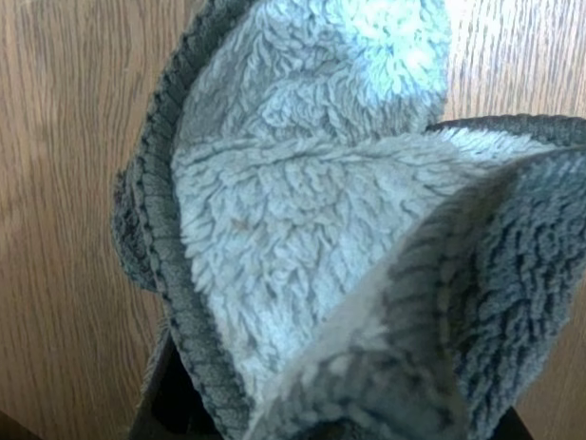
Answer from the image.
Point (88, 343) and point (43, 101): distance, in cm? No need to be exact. 20 cm
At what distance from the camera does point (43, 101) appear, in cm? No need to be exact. 43 cm
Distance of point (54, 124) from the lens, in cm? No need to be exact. 43 cm
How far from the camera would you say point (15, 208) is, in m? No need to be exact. 0.45 m
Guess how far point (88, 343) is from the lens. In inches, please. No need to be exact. 19 in
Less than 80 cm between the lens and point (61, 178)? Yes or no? yes
